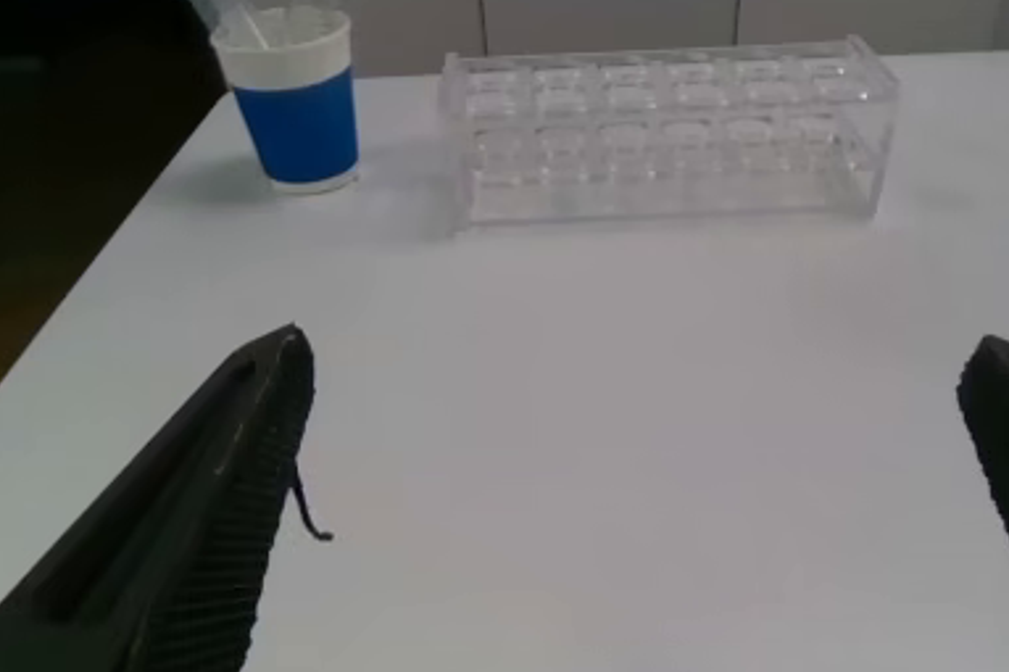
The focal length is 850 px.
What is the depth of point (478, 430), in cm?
35.6
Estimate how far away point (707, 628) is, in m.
0.28
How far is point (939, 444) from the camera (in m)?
0.34
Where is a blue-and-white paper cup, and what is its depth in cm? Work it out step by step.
Position in the image: (293, 80)
Edge pixels: (283, 44), (310, 192)
Size in pixels = √((310 - 283)² + (192 - 44)²) = 150 px
Real size ≈ 8.7 cm
Distance from the camera = focal length × real size / size in pixels = 850 × 8.7 / 150 = 49.3 cm
